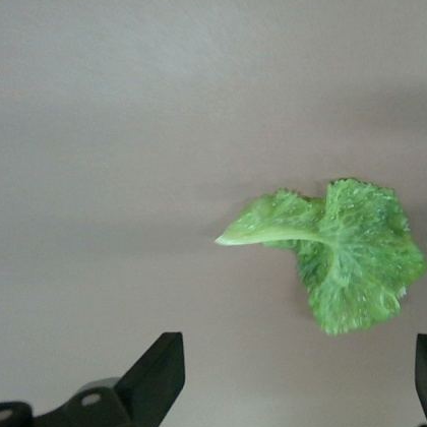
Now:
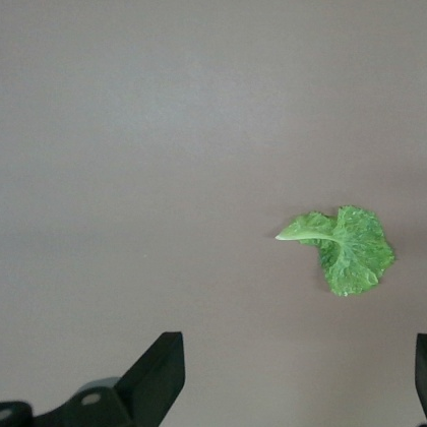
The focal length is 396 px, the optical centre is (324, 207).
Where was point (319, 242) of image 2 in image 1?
[296, 244]
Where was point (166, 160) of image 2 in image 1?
out of view
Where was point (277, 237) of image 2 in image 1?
[219, 240]
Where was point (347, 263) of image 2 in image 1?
[345, 281]
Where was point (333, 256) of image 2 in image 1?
[323, 266]
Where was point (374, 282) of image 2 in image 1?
[393, 307]
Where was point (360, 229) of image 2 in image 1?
[367, 219]
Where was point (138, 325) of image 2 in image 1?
[12, 381]
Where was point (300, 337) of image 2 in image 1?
[274, 387]
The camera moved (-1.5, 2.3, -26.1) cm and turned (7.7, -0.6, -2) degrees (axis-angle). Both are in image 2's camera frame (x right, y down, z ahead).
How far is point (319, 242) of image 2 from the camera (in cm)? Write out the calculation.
In image 1: (296, 244)
Lens distortion: small
With the camera's turn undone = (296, 244) rotated by (-7.7, 0.6, 2) degrees = (297, 298)
Shift in y = 298 - 242 = 56 px
Pixels from centre = 298 - 207 = 91 px
Depth = (focal length * move down - pixels from centre * move ahead) / shift = (396 * 2.3 - 91 * (-26.1)) / 56 = (910.8 - (-2375.1)) / 56 = 3285.9 / 56 = 58.7 cm
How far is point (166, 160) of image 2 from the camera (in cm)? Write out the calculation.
In image 1: out of view, so can't triangulate
Estimated depth ~ 57.7 cm
